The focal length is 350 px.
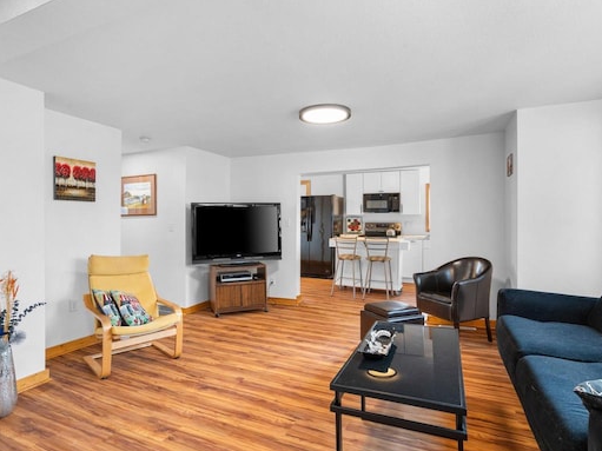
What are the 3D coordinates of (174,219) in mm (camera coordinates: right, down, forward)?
(-1788, -83, 4866)

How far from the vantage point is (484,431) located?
214cm

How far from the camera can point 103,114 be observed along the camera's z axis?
3.31 m

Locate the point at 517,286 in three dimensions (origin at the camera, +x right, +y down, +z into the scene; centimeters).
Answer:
(203, 58, 344)

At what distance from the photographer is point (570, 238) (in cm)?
330

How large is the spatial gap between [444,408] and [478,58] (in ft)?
6.84

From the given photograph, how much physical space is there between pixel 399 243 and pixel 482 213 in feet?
6.25

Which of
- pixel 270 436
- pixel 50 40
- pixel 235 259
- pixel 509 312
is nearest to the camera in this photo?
pixel 50 40

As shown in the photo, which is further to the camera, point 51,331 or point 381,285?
point 381,285

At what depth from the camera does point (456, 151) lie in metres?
4.51

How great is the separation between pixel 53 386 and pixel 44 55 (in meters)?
2.39

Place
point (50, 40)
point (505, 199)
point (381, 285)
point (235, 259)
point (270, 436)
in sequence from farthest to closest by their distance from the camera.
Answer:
1. point (381, 285)
2. point (235, 259)
3. point (505, 199)
4. point (270, 436)
5. point (50, 40)

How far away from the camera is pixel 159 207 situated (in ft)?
16.3

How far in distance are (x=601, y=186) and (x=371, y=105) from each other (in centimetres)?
211

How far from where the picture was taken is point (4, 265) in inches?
95.9

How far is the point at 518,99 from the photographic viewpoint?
3.15 meters

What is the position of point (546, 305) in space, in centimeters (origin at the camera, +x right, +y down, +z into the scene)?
(189, 62, 284)

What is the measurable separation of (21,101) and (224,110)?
1.59m

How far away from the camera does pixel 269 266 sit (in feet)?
18.2

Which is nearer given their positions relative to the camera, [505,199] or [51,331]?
[51,331]

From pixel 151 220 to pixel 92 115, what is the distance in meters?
1.97

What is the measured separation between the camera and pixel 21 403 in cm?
235

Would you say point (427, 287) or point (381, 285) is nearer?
point (427, 287)
